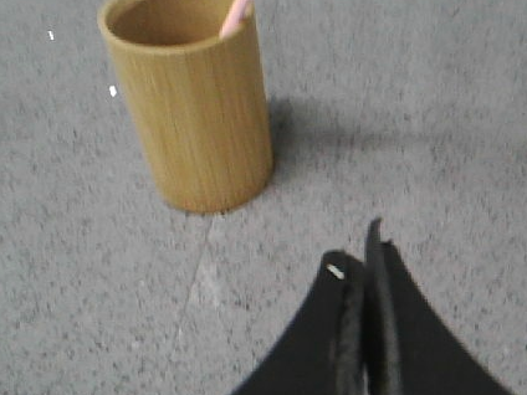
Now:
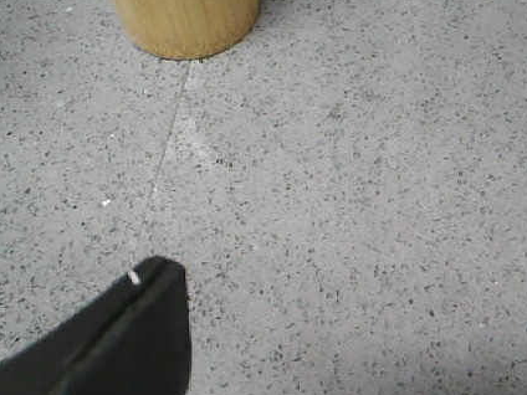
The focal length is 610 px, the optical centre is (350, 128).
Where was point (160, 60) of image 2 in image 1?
[187, 214]
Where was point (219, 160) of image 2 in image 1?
[237, 303]
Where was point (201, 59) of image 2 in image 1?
[223, 212]
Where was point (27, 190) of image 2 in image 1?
[65, 335]
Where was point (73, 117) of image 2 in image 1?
[109, 267]
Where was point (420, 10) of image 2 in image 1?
[413, 165]
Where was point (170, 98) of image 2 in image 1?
[195, 248]
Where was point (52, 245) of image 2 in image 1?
[86, 385]
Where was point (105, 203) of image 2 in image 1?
[134, 344]
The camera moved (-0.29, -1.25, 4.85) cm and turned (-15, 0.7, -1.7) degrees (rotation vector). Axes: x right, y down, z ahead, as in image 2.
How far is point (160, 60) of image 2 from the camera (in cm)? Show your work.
Same point in image 1: (187, 214)
Lens distortion: small
With the camera's turn undone = (187, 214) rotated by (15, -0.7, 1.7) degrees = (179, 48)
Shift in x = 179 − 160 = 19 px
Pixels from centre = 179 − 350 = -171 px
Depth = (focal length × move right − pixels from centre × move ahead) / shift = (610 × (-0.29) − (-171) × 4.85) / 19 = (-176.9 − (-829.35)) / 19 = 652.45 / 19 = 34.3 cm
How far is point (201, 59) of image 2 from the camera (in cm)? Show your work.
Same point in image 1: (223, 212)
Lens distortion: small
With the camera's turn undone = (223, 212) rotated by (15, -0.7, 1.7) degrees = (215, 47)
Shift in x = 215 − 201 = 14 px
Pixels from centre = 215 − 350 = -135 px
Depth = (focal length × move right − pixels from centre × move ahead) / shift = (610 × (-0.29) − (-135) × 4.85) / 14 = (-176.9 − (-654.75)) / 14 = 477.85 / 14 = 34.1 cm
